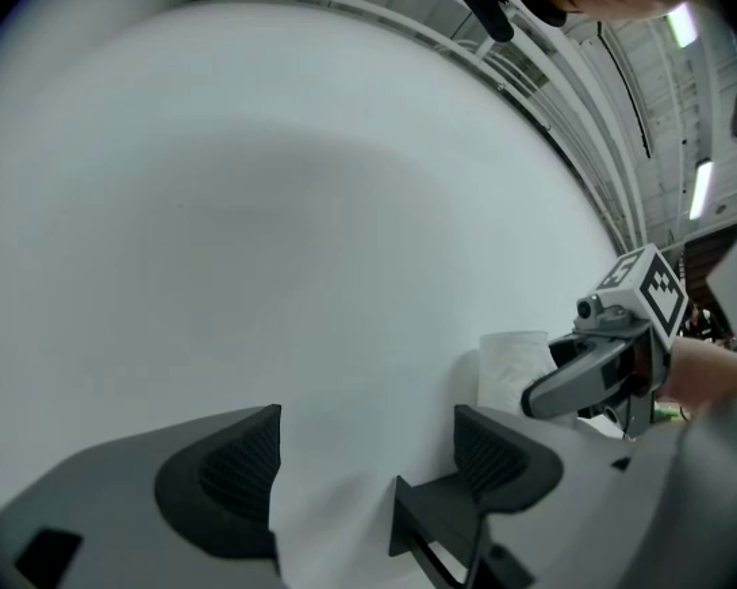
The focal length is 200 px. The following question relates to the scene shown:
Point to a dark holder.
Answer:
(440, 526)

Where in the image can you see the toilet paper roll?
(509, 362)

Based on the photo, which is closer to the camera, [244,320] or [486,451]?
[486,451]

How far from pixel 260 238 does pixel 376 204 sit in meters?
0.10

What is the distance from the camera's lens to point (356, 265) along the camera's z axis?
6.06 inches

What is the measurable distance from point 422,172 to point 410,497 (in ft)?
1.03

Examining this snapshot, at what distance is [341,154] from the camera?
0.18m

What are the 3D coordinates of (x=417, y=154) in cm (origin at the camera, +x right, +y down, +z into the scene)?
(6.0, -17.5, 22.7)

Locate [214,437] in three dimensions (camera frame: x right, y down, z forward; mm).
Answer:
(-46, 42, 43)

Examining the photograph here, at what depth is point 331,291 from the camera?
0.464 ft

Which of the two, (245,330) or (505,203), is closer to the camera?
(245,330)

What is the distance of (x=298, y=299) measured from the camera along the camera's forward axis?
13.1 cm

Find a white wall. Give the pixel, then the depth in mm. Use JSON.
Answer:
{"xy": [269, 235], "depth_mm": 134}

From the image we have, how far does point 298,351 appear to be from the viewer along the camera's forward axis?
122 millimetres

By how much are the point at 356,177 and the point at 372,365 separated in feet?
0.54

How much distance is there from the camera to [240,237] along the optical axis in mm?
125

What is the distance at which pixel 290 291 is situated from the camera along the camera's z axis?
130mm

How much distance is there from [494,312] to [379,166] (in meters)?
0.20

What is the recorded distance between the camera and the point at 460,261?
20.3cm

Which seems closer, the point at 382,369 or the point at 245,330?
the point at 245,330
